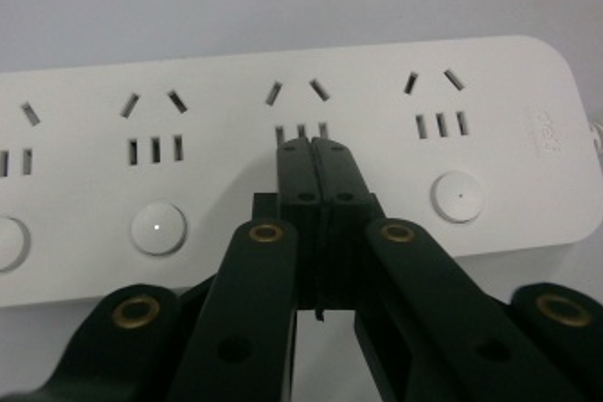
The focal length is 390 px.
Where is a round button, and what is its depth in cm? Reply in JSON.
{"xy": [159, 224], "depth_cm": 10.5}
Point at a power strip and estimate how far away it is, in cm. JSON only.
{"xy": [85, 172], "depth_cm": 10.9}
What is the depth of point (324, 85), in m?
0.12
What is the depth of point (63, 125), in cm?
11.1
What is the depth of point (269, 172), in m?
0.11
